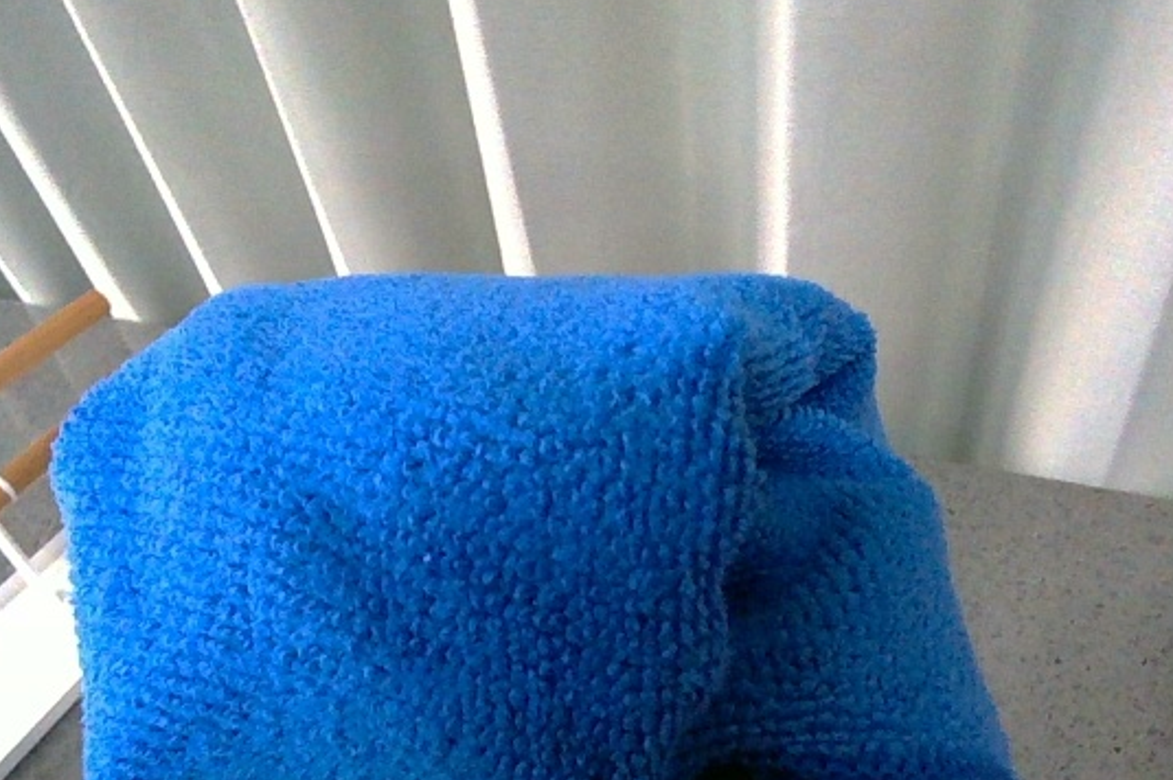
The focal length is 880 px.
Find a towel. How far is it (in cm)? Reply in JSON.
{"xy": [443, 551], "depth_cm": 7.4}
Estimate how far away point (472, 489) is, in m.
0.074
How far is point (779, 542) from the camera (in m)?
0.085
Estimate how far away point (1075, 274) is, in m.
0.378
